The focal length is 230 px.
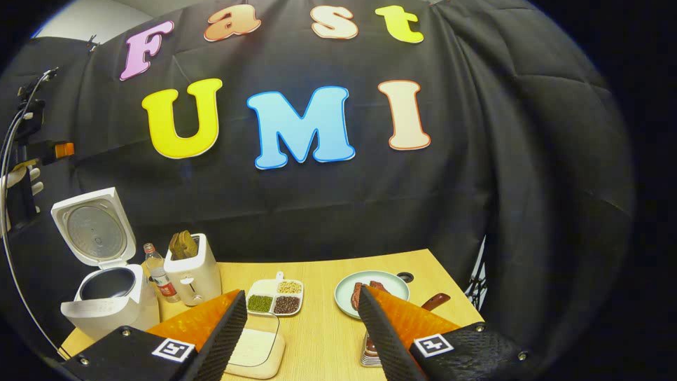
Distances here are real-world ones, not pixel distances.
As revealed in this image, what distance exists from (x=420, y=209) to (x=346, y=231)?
307mm

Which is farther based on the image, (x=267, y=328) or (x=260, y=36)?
(x=260, y=36)

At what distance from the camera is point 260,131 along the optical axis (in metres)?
0.688

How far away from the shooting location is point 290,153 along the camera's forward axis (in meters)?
0.730

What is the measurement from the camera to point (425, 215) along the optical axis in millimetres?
857

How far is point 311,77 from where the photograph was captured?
68.5 centimetres

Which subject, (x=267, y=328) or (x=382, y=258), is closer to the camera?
(x=267, y=328)

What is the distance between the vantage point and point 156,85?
53.8 cm

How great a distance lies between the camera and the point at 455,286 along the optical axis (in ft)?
1.748

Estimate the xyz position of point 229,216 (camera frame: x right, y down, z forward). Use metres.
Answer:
(-0.383, 0.102, 0.724)

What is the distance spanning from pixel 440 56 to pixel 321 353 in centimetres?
121.7

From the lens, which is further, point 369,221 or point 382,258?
point 369,221

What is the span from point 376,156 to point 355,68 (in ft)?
1.237

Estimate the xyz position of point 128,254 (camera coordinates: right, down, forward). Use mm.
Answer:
(-559, 196, 386)

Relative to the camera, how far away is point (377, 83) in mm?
734

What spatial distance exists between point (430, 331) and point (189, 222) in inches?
33.37

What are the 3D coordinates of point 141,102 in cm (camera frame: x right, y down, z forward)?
(-70.5, -39.5, 53.4)

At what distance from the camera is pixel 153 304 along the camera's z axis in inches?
13.78

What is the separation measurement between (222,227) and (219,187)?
0.169 m

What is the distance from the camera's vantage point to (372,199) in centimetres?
81.5

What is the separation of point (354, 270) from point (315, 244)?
213 millimetres
